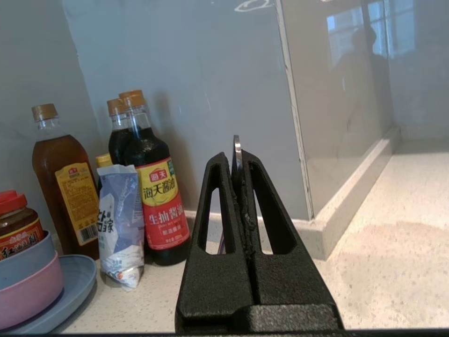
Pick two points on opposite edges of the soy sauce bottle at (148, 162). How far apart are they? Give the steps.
Actual span ≈ 25.0 cm
Edge pixels: (129, 91), (176, 263)
Apparent span = √((176 - 129)² + (263 - 91)²) = 178 px
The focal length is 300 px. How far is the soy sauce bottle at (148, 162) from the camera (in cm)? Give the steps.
Depth = focal length × actual span / apparent span = 300 × 25.0 / 178 = 42.1 cm
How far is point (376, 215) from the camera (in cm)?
45.7
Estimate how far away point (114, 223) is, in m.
0.413
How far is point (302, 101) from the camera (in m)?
0.369
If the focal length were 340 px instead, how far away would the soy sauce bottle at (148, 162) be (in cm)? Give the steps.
Depth = focal length × actual span / apparent span = 340 × 25.0 / 178 = 47.8 cm
